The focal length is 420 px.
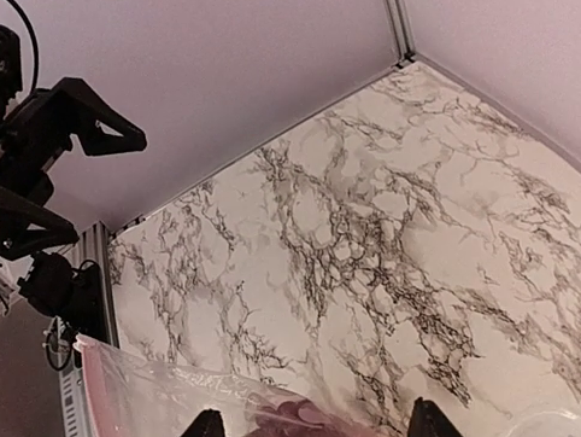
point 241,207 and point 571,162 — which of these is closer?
point 571,162

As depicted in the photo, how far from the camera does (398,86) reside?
0.721 metres

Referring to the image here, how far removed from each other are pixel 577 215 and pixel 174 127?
669 millimetres

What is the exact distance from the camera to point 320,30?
0.724m

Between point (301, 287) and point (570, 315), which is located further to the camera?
point (301, 287)

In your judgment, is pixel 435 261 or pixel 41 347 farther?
pixel 41 347

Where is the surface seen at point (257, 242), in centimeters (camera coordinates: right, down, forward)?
(-4.9, 3.5, 61.5)

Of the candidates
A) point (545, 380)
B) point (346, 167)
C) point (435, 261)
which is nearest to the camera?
point (545, 380)

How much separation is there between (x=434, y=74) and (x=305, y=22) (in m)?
0.257

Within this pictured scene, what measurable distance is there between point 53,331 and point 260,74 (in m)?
0.607

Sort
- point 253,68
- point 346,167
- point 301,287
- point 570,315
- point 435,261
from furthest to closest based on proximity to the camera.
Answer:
point 253,68, point 346,167, point 301,287, point 435,261, point 570,315

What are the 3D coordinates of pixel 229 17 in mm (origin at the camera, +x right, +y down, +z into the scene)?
(-106, -340, 646)

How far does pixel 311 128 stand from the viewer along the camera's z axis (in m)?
0.734

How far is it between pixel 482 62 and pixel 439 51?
0.432ft

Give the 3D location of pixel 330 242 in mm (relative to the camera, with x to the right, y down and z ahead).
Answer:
(55, 32, 566)

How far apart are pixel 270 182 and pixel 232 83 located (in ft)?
0.670

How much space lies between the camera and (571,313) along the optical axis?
1.249ft

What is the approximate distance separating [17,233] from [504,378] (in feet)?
1.500

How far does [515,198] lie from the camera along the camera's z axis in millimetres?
495

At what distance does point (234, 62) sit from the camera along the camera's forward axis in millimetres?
701

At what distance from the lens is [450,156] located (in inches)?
22.83

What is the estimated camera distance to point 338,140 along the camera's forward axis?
689 mm

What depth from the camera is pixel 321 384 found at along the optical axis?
448mm
